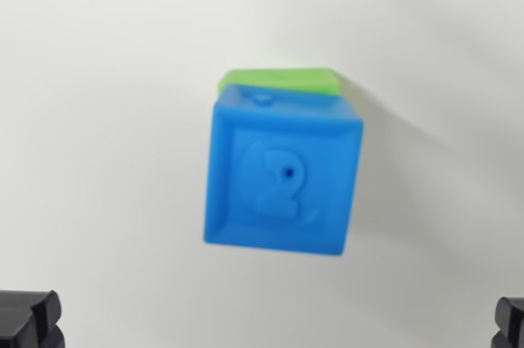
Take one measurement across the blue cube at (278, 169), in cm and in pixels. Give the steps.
Physical size ~ 5.2 cm
Edges: (210, 162), (355, 178)
Size in the image = sqrt((355 - 210)**2 + (178 - 162)**2) = 146 px
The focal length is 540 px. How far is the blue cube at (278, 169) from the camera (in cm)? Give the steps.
Depth = focal length * physical size / size in the image = 540 * 5.2 / 146 = 19.2 cm
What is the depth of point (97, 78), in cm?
28.7
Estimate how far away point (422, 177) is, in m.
0.305
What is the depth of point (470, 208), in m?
0.310
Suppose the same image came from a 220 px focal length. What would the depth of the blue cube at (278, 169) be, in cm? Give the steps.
Depth = focal length * physical size / size in the image = 220 * 5.2 / 146 = 7.8 cm
